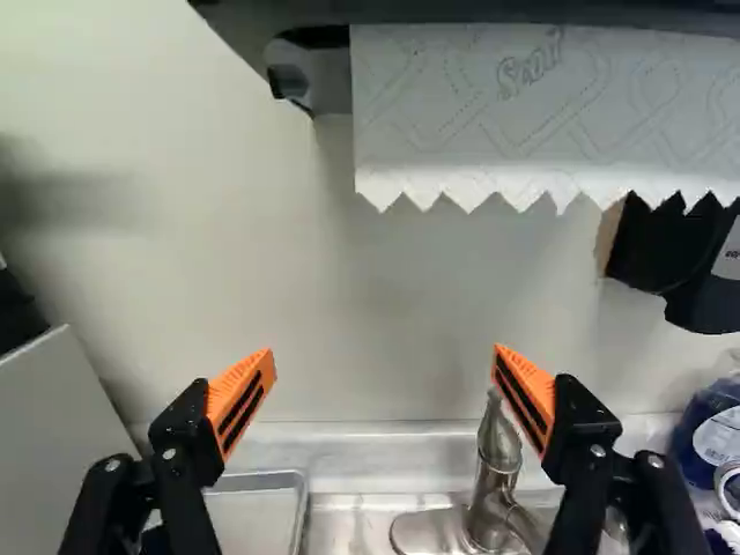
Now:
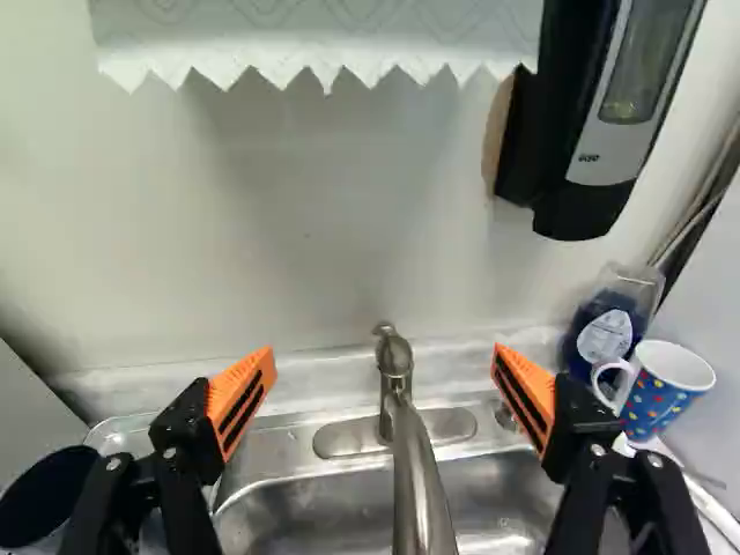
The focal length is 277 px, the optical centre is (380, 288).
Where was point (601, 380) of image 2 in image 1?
[727, 489]
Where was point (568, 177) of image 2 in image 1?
[714, 271]
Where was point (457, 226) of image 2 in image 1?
[563, 304]
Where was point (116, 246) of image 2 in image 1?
[228, 307]
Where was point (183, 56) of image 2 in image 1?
[435, 181]
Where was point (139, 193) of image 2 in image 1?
[263, 262]
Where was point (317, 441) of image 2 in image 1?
[395, 531]
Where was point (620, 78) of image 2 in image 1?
out of view
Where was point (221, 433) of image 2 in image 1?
on the gripper
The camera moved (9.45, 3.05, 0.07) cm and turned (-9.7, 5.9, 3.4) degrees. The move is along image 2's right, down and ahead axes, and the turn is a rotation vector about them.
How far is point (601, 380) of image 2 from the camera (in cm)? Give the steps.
Match in image 1: (727, 489)
Lens distortion: too large to triangulate
Estimated depth ≈ 43.4 cm
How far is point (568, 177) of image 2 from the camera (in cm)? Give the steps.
Match in image 1: (714, 271)
Lens distortion: too large to triangulate
Estimated depth ≈ 26.1 cm
